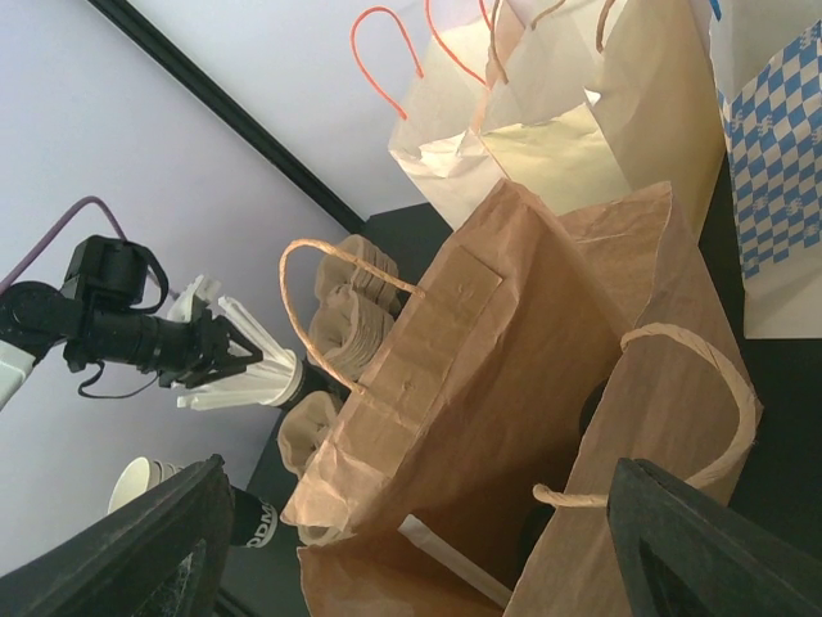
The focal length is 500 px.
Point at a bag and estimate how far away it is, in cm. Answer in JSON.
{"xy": [460, 418], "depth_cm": 35.5}
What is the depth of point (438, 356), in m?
0.34
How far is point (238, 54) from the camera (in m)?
0.77
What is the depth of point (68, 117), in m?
0.72
